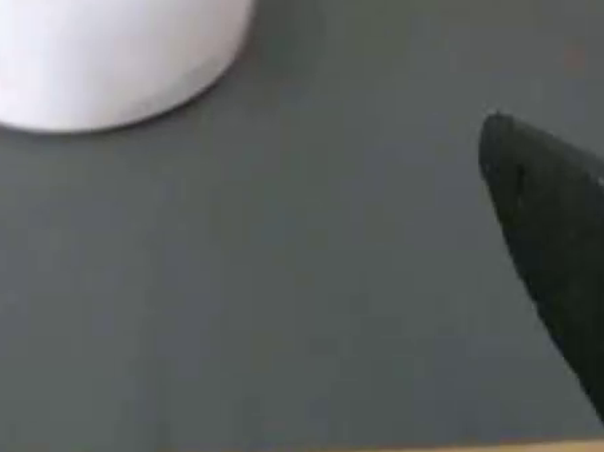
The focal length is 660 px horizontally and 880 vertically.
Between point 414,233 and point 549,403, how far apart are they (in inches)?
2.79

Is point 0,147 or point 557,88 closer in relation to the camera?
point 0,147

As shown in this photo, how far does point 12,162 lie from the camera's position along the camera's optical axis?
283mm

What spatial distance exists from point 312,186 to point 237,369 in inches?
3.47

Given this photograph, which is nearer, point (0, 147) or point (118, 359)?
point (118, 359)

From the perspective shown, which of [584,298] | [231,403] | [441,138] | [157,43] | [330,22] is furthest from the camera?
[330,22]

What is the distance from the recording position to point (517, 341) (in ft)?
0.854

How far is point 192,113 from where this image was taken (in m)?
0.323

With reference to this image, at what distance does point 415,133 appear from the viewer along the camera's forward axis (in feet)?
1.100

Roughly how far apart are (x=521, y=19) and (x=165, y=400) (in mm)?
299

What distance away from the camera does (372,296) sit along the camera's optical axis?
0.265 m

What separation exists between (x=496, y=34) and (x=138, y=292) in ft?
0.841

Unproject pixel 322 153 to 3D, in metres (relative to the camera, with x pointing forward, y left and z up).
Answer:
(0.317, -0.009, 0.026)

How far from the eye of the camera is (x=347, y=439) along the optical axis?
22.4cm

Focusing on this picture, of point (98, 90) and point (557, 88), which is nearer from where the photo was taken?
point (98, 90)

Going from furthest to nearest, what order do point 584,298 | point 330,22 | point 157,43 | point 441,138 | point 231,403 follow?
point 330,22
point 441,138
point 157,43
point 231,403
point 584,298

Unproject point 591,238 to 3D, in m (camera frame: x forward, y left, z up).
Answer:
(0.109, -0.043, -0.001)

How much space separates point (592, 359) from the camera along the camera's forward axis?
0.111m

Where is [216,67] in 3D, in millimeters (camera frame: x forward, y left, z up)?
(330, 44, 61)

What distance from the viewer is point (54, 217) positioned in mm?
267

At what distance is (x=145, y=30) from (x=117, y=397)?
0.121 metres

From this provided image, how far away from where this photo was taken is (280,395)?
0.231 m

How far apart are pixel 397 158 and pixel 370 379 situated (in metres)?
0.104
